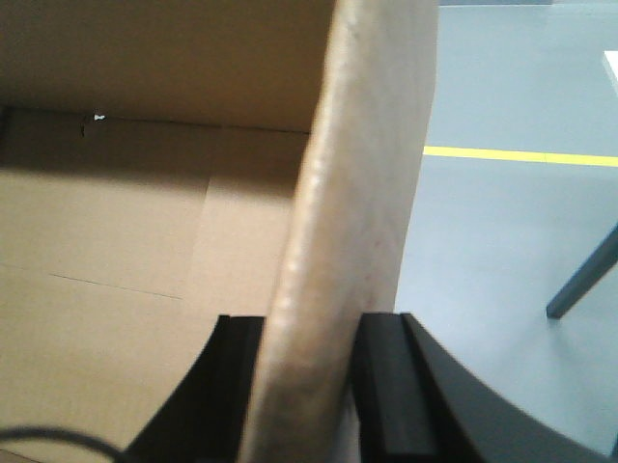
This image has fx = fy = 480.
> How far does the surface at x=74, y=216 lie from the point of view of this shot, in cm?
36.6 centimeters.
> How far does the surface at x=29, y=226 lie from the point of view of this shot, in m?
0.376 meters.
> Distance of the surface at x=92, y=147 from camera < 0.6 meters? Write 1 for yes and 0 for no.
1
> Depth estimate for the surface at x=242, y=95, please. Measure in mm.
285 millimeters.
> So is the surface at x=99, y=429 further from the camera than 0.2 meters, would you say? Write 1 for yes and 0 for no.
1
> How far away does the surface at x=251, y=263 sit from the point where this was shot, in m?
0.316 meters.
